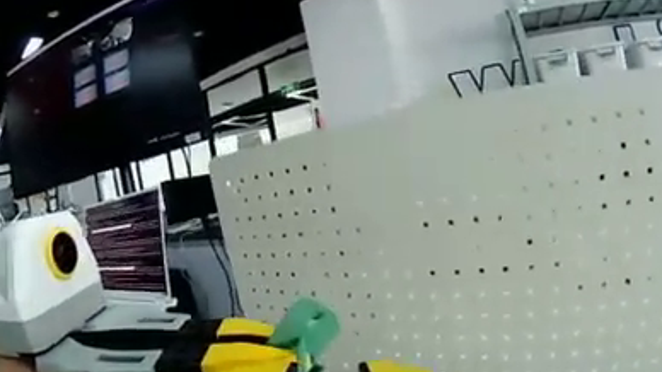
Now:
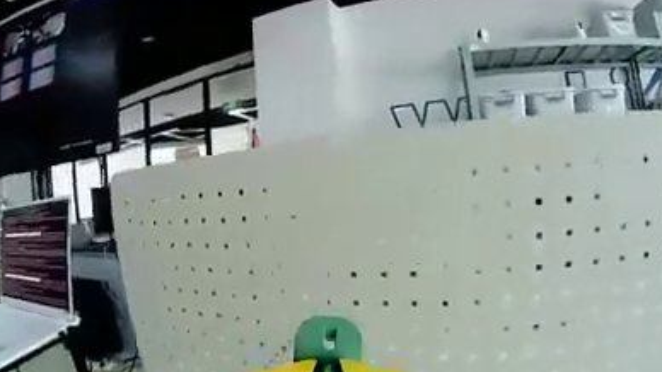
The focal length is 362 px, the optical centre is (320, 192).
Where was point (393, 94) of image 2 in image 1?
[448, 62]
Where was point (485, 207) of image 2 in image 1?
[552, 157]
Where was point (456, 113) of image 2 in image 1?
[512, 76]
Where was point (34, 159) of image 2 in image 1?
[117, 157]
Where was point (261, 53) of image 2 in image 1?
[313, 35]
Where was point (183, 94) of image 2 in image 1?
[239, 83]
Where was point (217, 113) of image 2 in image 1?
[276, 97]
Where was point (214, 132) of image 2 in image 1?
[275, 115]
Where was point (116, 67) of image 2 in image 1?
[193, 61]
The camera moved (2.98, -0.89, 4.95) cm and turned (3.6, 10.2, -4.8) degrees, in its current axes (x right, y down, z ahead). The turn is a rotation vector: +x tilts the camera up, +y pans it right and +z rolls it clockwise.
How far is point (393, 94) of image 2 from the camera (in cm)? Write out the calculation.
Match in image 1: (448, 62)
Lens distortion: too large to triangulate
Depth ≈ 269.2 cm
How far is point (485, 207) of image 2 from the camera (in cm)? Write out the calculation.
Match in image 1: (552, 157)
Lens distortion: too large to triangulate
Depth ≈ 25.5 cm
